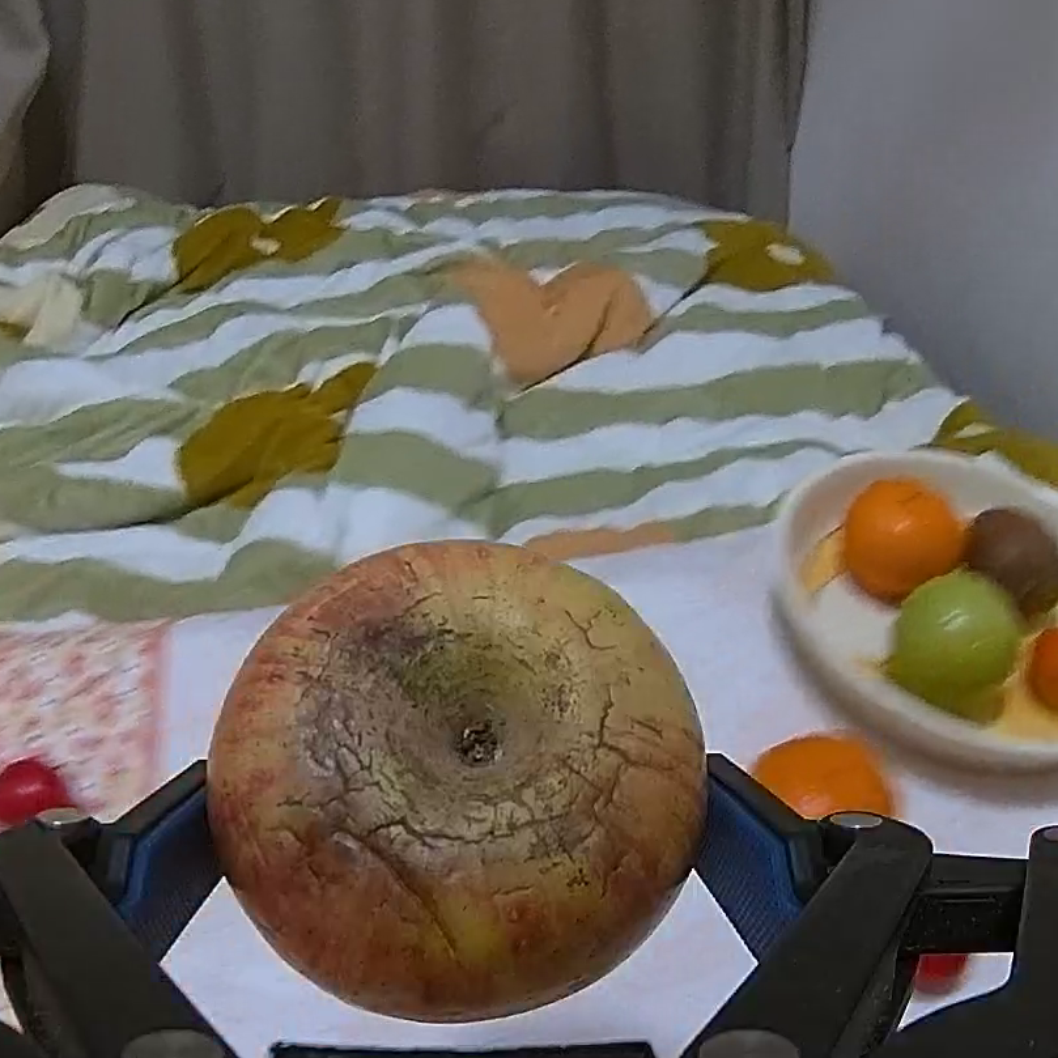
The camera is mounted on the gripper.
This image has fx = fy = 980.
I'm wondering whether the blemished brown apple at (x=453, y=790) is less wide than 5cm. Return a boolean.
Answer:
false
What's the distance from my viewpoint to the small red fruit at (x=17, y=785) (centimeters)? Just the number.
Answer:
31.8
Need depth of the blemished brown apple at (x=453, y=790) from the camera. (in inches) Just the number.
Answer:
4.5
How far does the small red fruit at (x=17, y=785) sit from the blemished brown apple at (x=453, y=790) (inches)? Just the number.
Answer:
10.4
